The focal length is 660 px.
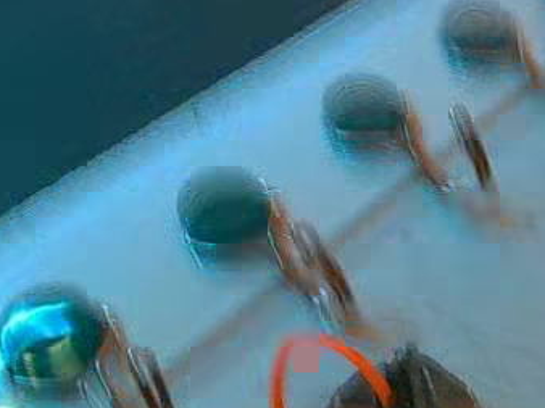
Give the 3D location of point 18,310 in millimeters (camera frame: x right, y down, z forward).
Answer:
(-55, 23, 142)

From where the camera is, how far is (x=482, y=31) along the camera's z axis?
20.6 cm

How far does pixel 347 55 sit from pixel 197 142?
56mm

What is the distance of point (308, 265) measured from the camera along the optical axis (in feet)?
0.487

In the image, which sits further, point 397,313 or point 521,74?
point 521,74

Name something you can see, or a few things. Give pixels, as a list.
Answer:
- thin orange wire ring [302,384]

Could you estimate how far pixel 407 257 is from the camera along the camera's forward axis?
5.88 inches

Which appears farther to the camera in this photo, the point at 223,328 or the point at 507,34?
the point at 507,34

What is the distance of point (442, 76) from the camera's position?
19.3cm

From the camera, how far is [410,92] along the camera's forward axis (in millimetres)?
189

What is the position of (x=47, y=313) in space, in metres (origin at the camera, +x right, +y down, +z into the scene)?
(-0.048, 0.023, 0.139)

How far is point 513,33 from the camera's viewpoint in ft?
0.670

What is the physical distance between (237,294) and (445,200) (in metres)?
0.057

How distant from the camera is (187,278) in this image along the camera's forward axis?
14.9 cm

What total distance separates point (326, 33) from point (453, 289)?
10.7 cm

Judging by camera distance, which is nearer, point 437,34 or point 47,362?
point 47,362

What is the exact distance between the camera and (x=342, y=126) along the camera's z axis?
0.590 ft

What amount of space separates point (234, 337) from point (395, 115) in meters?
0.081
